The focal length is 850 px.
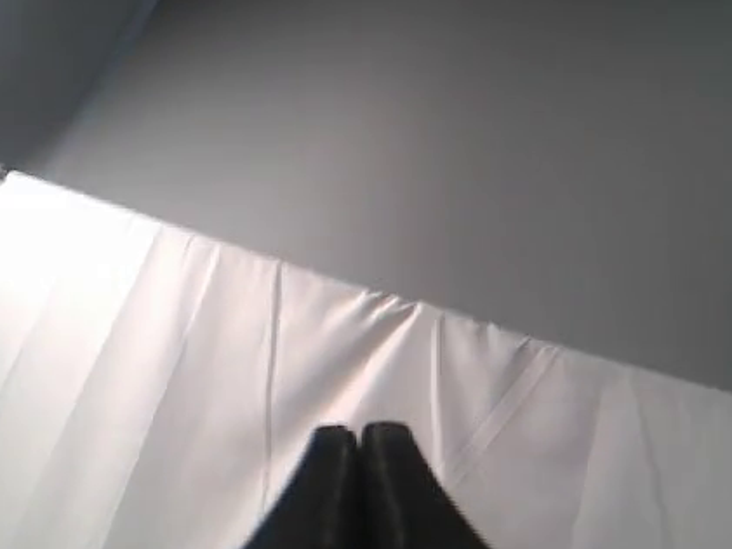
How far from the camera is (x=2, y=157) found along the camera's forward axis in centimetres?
151.6

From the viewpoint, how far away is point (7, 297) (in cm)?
127.5

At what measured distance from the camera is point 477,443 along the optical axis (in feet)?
3.471

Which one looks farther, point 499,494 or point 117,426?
point 117,426

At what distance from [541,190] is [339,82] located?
425mm

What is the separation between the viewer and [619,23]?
4.800 feet

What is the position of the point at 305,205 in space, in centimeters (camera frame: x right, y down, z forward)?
(-9.9, -11.2, 139.0)

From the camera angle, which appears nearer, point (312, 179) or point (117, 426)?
point (117, 426)

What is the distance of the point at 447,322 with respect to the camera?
116.4 centimetres

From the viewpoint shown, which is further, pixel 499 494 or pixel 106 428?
pixel 106 428

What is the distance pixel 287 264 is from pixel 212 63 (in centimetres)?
56.2

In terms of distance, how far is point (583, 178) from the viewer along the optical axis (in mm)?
1320

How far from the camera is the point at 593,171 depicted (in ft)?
4.339

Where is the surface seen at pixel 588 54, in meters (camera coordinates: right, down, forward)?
(0.374, -0.370, 1.441)

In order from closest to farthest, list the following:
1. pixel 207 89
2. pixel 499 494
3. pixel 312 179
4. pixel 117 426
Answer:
1. pixel 499 494
2. pixel 117 426
3. pixel 312 179
4. pixel 207 89

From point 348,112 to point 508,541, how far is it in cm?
78.5

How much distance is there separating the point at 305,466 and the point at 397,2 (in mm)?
1578

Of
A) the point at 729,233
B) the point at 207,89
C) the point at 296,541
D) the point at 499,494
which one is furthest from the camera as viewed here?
the point at 207,89

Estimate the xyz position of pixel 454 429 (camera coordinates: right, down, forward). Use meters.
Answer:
(0.110, 0.193, 1.070)

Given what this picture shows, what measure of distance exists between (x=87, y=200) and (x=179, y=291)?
0.803 ft

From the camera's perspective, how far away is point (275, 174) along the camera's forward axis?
143.6 cm

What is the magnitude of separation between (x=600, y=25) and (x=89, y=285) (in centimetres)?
94.5

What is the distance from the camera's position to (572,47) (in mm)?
1455
